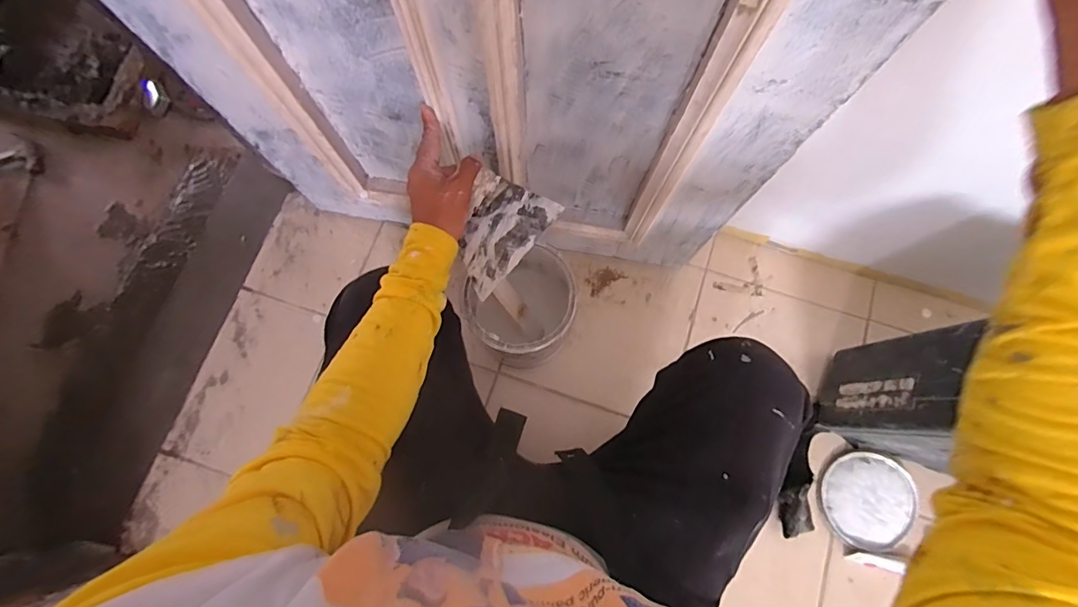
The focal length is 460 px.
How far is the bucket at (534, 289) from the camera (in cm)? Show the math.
Edge pixels: (469, 329), (574, 278)
Real span ≈ 18.7 cm
Span in pixels = √((574 − 469)² + (329 − 278)²) = 117 px
Distance = focal length × real span ÷ span in pixels = 460 × 18.7 ÷ 117 = 73.5 cm
